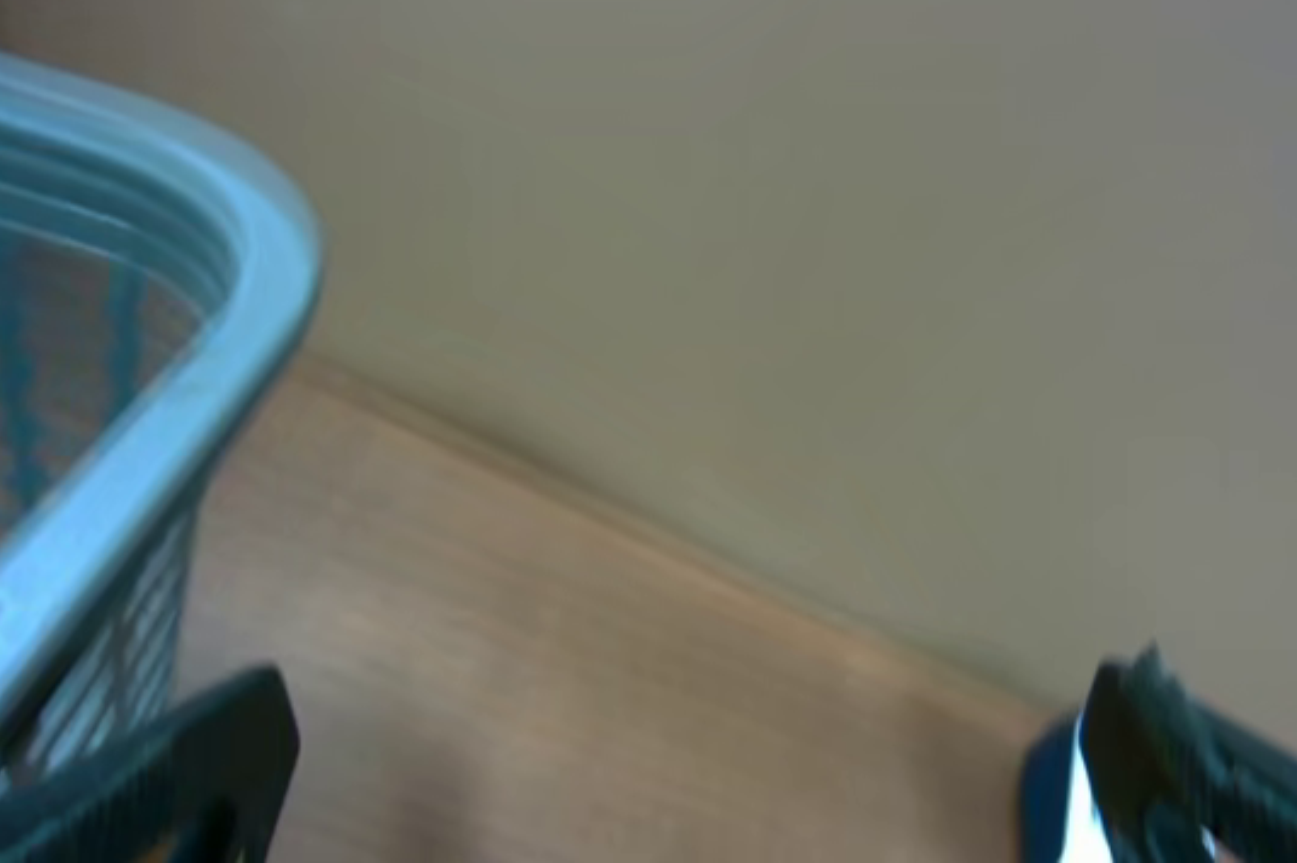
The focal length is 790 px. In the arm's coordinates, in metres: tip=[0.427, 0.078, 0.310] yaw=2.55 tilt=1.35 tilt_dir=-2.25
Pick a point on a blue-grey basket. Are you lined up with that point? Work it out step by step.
Blue-grey basket: at (117, 243)
Spot straight below the gripper: below the picture
Gap right in the picture ≈ -0.149 m
Gap up in the picture ≈ 0.153 m
Picture right, in the arm's axes = (cos(yaw), sin(yaw)) = (cos(2.55), sin(2.55)) = (-0.830, 0.558)
Picture up, in the arm's axes = (-sin(yaw), cos(yaw)) = (-0.558, -0.830)
Move = gap right × picture right + gap up × picture up = -0.149 × (-0.830, 0.558) + 0.153 × (-0.558, -0.830) = (0.038, -0.210) m
Goal = tip + move = (0.427, 0.078) + (0.038, -0.210) = (0.465, -0.132) m
Length of the move = √(0.038² + (-0.210)²) = 0.213 m
Lined up (within 0.02 m)? 0.213 ≥ 0.02, so no
